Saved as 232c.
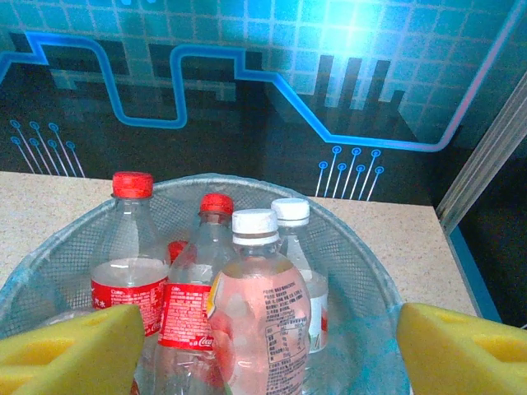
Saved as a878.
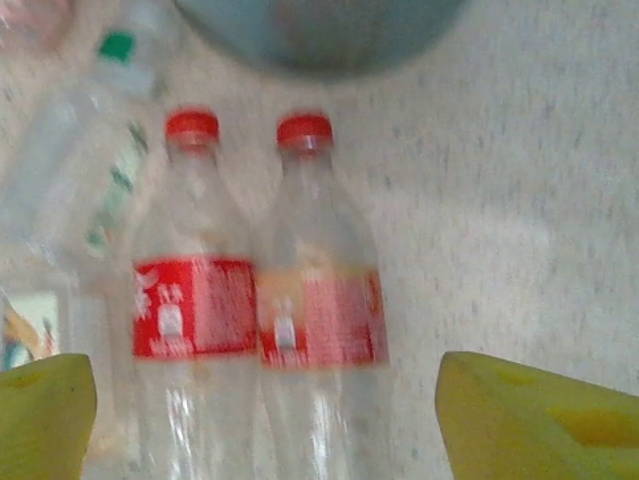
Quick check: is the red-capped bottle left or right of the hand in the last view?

left

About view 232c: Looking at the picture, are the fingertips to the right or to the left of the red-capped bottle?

right

